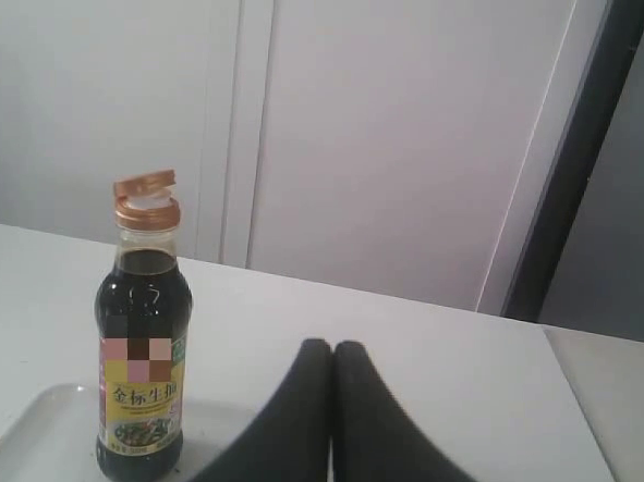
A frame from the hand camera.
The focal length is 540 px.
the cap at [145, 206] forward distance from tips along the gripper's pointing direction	0.234 m
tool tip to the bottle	0.276 m
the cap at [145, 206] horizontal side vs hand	left
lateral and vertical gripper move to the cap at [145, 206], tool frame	0.117 m left, 0.030 m down
